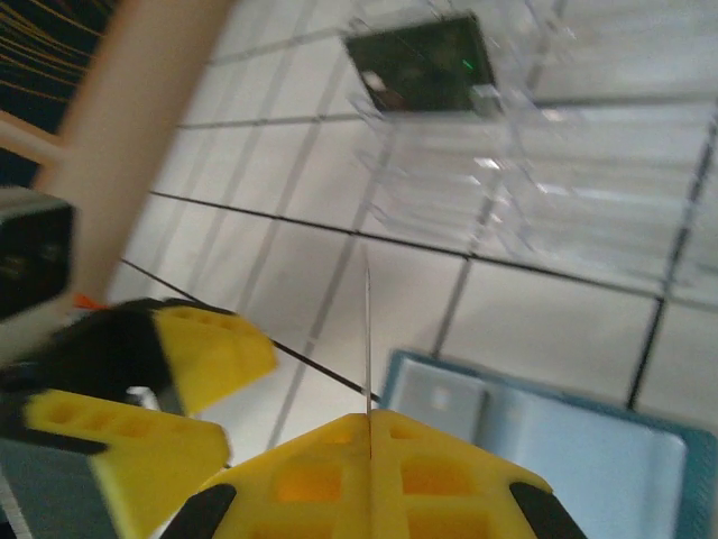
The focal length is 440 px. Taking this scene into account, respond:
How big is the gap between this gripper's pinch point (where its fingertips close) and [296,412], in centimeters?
23.2

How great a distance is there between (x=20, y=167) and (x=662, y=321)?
27.48 inches

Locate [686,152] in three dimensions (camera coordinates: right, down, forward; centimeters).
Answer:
(15.5, -5.8, 20.8)

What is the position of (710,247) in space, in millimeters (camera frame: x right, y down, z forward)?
(153, -12, 190)

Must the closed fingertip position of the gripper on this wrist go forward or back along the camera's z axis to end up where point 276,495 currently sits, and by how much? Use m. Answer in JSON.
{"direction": "back", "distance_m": 0.027}

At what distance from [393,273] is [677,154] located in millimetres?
166

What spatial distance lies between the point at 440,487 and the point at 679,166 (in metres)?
0.21

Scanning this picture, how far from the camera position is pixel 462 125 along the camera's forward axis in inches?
11.74

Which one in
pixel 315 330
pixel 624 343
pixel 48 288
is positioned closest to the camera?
pixel 48 288

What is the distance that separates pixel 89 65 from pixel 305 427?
588 mm

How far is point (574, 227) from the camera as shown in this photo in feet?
0.75

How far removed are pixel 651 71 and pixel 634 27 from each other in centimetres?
3.3

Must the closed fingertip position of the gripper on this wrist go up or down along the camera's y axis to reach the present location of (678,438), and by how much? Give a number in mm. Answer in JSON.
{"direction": "down", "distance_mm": 30}

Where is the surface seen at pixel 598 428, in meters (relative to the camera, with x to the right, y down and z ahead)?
(0.103, 0.066, 0.189)

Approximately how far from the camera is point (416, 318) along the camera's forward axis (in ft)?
0.90

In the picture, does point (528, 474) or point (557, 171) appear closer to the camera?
point (528, 474)

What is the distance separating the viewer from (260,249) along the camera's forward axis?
0.40 m

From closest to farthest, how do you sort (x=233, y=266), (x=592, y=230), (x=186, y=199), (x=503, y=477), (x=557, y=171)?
(x=503, y=477) → (x=592, y=230) → (x=557, y=171) → (x=233, y=266) → (x=186, y=199)

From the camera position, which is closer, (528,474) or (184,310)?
(528,474)

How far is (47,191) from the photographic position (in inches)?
23.11

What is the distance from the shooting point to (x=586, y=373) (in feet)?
0.68

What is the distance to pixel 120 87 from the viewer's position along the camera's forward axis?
2.046 ft

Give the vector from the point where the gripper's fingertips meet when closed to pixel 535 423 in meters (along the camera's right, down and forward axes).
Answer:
(0.080, 0.035, 0.111)

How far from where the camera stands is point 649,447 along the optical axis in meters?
0.18

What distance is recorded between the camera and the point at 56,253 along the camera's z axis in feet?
0.58

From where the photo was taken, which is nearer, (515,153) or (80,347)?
(80,347)
